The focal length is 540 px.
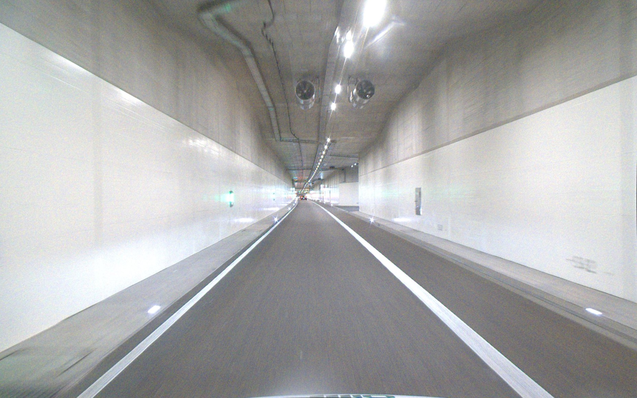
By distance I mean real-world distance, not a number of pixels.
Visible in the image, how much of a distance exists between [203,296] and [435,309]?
11.3 ft

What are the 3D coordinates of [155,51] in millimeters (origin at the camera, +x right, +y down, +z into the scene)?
(-3255, -2660, 10385)

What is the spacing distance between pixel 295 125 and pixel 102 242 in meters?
24.9

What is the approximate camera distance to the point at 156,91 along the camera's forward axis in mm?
10365

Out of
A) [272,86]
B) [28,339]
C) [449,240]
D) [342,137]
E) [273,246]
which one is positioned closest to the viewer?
[28,339]

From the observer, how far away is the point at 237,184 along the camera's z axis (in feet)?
70.3

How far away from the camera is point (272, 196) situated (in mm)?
42834

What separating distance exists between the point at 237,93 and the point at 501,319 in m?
17.6

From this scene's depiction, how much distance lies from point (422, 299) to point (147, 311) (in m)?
3.81

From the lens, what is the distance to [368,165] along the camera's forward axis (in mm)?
41489

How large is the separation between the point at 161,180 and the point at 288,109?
61.9ft

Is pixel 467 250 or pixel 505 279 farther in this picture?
pixel 467 250

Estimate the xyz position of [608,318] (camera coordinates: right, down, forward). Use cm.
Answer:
(345, 142, 649)

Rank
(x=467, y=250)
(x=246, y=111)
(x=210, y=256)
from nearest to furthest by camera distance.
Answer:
(x=210, y=256)
(x=467, y=250)
(x=246, y=111)

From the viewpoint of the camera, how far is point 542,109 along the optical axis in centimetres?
1050

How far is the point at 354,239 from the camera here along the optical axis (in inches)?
693

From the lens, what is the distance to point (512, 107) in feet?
39.4

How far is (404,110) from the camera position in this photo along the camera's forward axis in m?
25.5

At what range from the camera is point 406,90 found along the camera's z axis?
2485cm

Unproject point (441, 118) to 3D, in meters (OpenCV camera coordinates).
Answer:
(4.06, -2.52, 18.43)

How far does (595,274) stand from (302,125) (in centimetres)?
2449

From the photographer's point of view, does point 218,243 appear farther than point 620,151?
Yes

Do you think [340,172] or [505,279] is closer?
[505,279]
